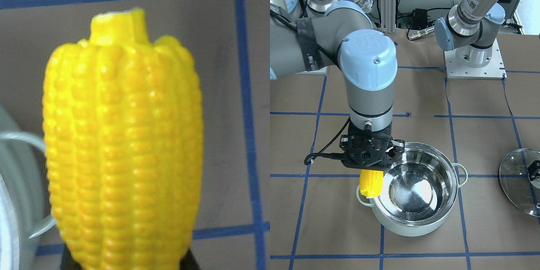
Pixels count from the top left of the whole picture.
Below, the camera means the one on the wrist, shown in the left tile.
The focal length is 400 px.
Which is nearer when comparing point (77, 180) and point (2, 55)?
point (77, 180)

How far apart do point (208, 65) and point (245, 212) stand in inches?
5.92

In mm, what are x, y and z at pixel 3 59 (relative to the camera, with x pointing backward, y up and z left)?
(-362, 71, 124)

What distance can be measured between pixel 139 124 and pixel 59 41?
0.284m

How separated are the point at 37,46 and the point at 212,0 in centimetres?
17.4

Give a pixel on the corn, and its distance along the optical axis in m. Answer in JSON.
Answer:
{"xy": [122, 162], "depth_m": 0.108}

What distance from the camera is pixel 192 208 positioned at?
0.124m

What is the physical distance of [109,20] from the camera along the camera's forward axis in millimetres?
114

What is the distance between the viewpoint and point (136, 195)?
0.111 m

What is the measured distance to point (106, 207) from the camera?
0.111m

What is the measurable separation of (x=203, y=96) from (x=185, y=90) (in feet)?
0.928

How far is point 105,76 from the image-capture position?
0.105 metres

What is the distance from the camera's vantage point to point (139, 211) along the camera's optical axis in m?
0.112

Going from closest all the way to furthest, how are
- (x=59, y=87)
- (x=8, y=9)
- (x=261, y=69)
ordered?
(x=59, y=87) < (x=8, y=9) < (x=261, y=69)

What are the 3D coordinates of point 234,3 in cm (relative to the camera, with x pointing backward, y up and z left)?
(-38.5, 12.6, -9.5)

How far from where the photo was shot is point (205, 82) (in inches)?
15.35

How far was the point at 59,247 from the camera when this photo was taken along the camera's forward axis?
364 mm
